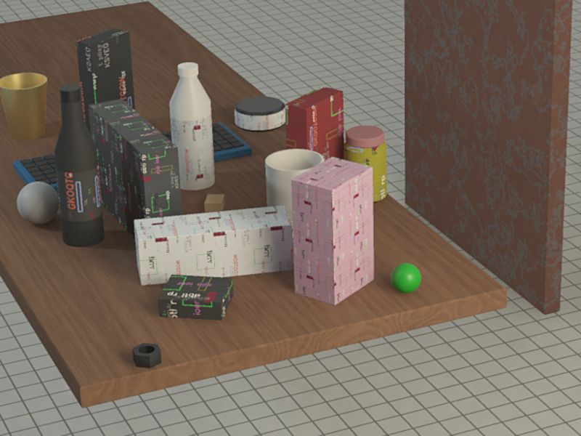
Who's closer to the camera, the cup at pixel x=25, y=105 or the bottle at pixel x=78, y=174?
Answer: The bottle
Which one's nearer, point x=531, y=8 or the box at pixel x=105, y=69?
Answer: The box at pixel x=105, y=69
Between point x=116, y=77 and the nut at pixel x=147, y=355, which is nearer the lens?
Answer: The nut at pixel x=147, y=355
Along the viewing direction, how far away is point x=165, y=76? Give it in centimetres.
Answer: 302 centimetres
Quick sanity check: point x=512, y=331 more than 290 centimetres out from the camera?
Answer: Yes
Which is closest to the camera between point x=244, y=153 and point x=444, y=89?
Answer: Point x=244, y=153
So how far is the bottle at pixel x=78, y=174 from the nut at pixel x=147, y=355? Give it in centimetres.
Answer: 39 centimetres
